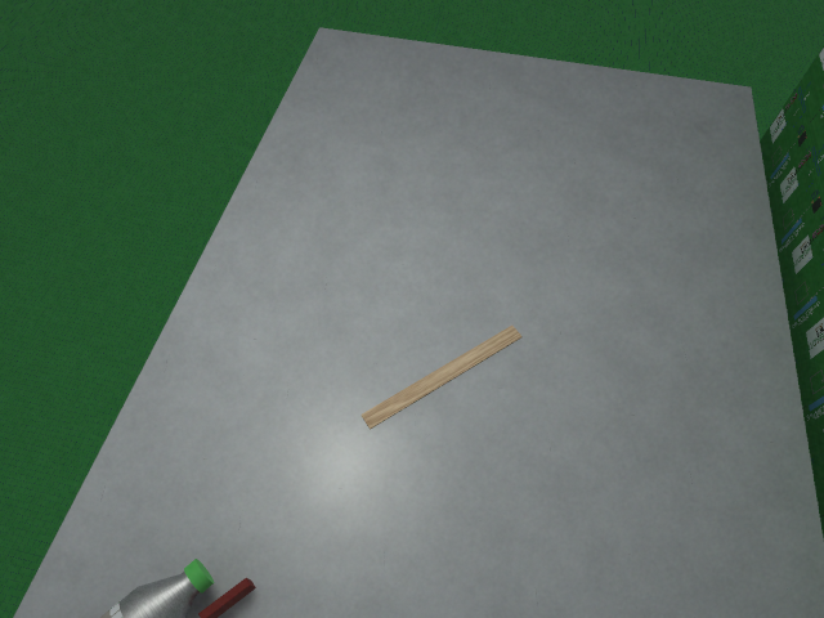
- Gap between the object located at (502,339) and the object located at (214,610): 19.9 cm
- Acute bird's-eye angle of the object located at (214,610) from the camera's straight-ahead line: 51 deg
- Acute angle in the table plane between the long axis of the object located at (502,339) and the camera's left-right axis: 33 deg
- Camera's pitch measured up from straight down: 32 deg
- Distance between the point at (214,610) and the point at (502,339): 44.0 cm
